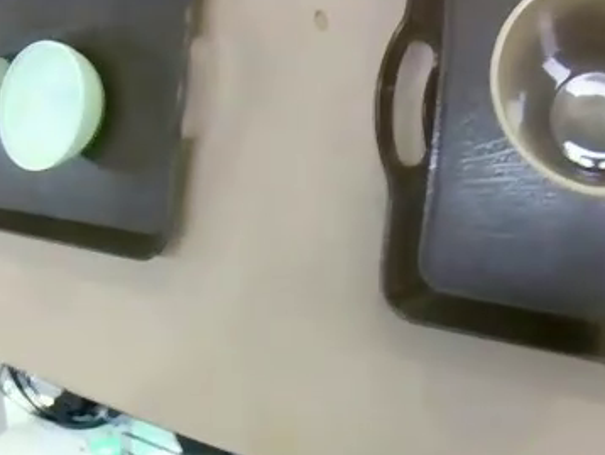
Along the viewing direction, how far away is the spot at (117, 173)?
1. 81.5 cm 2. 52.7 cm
2.
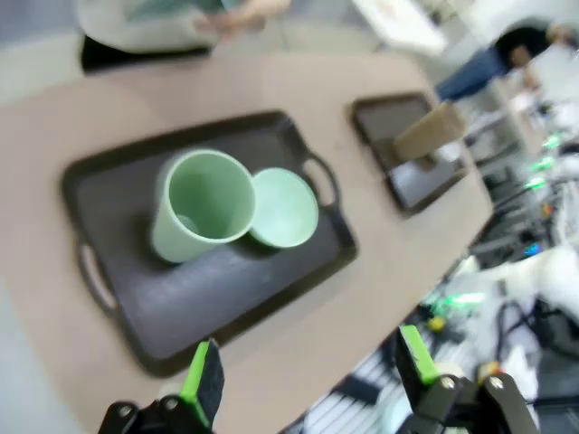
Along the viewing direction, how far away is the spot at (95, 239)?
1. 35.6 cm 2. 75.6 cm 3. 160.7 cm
1.
